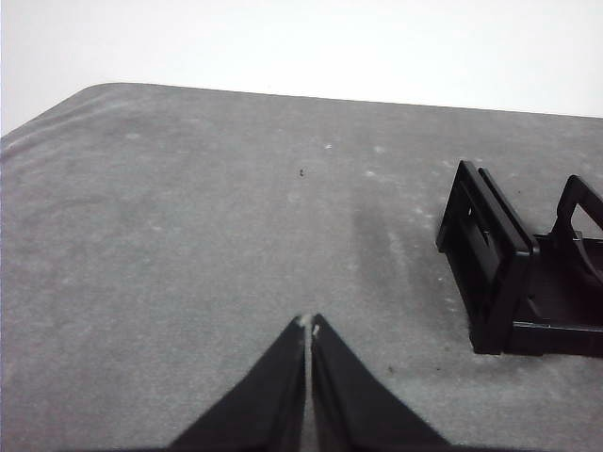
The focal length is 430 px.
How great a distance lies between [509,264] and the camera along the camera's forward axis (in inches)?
9.22

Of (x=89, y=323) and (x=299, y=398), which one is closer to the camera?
(x=299, y=398)

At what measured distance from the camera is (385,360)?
0.850ft

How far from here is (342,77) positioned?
2.223 feet

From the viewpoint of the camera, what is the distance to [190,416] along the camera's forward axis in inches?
8.70

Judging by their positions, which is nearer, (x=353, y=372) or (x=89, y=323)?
(x=353, y=372)

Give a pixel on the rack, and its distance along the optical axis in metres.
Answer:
(503,274), 0.240 metres

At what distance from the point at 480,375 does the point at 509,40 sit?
0.565 meters

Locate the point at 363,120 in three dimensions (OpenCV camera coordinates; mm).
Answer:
(80, -156, 626)

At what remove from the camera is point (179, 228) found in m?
0.363

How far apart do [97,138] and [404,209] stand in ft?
1.204

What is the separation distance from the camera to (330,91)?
0.690 meters

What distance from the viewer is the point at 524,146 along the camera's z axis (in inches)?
22.55

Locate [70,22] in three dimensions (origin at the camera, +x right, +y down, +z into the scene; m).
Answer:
(-0.360, -0.309, 0.647)

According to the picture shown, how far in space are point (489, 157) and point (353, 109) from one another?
222 mm

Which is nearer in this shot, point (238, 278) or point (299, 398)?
point (299, 398)

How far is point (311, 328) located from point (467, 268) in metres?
0.219

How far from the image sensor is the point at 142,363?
246 millimetres
